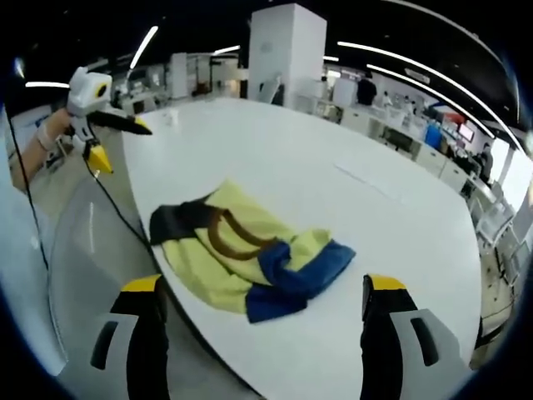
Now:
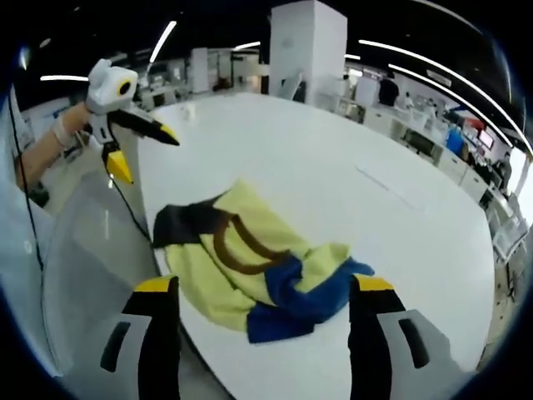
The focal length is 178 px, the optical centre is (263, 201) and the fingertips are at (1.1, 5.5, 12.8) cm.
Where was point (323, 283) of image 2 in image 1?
[310, 262]
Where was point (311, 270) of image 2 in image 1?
[298, 251]
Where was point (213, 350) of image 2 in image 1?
[216, 333]
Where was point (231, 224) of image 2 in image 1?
[223, 218]
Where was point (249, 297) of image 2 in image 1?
[245, 280]
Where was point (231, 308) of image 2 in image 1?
[229, 292]
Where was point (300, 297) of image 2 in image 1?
[291, 275]
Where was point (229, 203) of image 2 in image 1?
[219, 201]
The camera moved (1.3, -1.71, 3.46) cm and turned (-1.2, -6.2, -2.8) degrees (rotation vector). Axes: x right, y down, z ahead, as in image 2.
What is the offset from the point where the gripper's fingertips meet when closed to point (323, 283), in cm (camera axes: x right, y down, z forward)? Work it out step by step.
In image 1: (310, 262)
Lens distortion: too large to triangulate
Depth ~ 20.6 cm
Right of the camera ~ 7.9 cm
Down from the camera ~ 10.8 cm
Offset = (right, down, depth) - fingertips = (7.9, 10.8, 20.6) - (1.1, 5.5, 12.8) = (6.8, 5.3, 7.8) cm
Between the fingers? no
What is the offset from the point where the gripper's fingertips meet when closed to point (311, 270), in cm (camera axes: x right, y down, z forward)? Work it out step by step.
In image 1: (298, 251)
Lens distortion: too large to triangulate
Depth ~ 21.6 cm
Right of the camera ~ 6.4 cm
Down from the camera ~ 9.1 cm
Offset = (right, down, depth) - fingertips = (6.4, 9.1, 21.6) - (1.1, 5.5, 12.8) = (5.3, 3.6, 8.8) cm
Between the fingers? no
